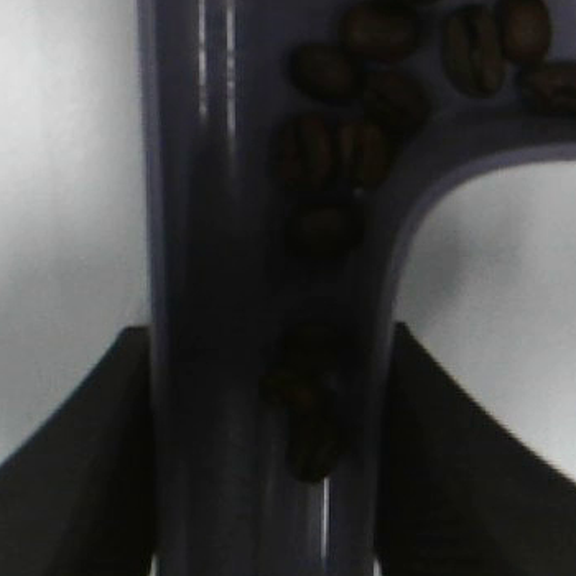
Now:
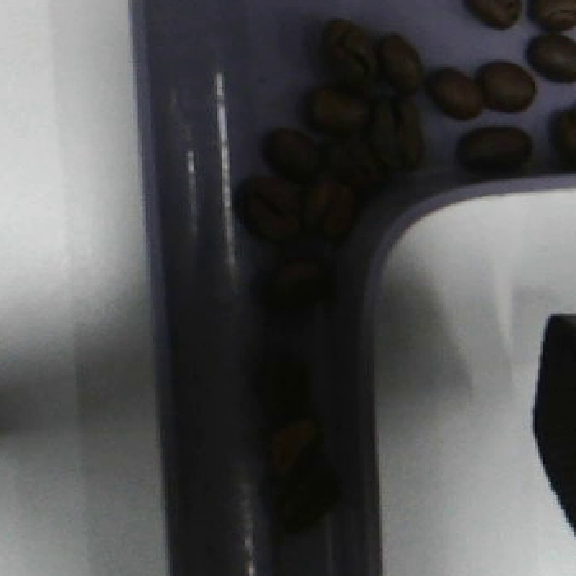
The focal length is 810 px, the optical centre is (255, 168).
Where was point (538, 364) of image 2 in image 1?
on the gripper
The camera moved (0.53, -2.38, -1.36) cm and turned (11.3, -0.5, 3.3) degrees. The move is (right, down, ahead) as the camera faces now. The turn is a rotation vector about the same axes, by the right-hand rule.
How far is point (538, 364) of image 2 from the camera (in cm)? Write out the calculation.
In image 1: it moves with the camera, so can't triangulate
Depth by eye ≈ 10.7 cm
